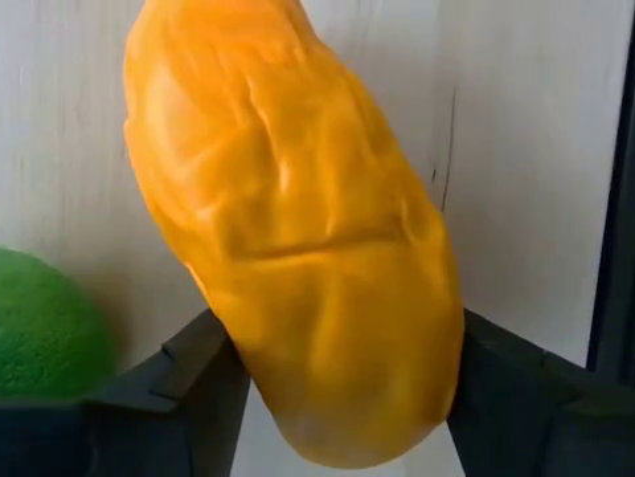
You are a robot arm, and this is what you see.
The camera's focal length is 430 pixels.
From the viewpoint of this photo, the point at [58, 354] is 0.098 meters away.
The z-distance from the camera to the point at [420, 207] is 0.081 meters.
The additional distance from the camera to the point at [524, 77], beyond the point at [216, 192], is 0.048 meters.
